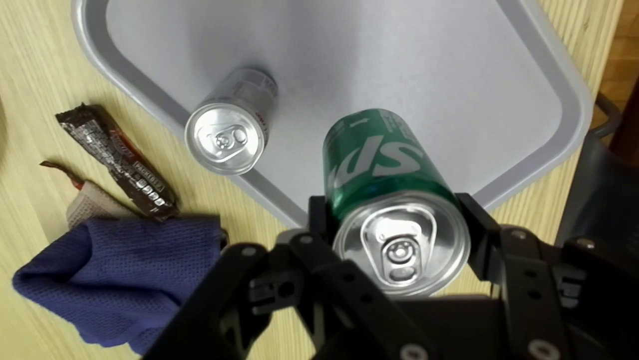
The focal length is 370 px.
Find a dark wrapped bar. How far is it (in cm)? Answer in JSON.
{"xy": [120, 160], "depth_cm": 34.3}
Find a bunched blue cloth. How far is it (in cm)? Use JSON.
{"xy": [125, 275], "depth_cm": 36.6}
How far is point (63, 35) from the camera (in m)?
0.32
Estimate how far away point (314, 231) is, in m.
0.13
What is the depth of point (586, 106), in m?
0.33
